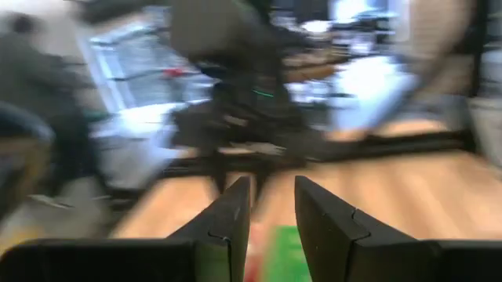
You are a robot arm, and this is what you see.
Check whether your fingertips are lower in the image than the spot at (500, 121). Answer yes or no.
yes
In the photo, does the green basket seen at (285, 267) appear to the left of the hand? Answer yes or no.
no
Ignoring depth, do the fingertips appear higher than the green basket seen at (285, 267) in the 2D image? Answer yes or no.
yes
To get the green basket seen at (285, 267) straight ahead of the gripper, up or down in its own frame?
down
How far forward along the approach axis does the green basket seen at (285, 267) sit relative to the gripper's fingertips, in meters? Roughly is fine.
0.16 m
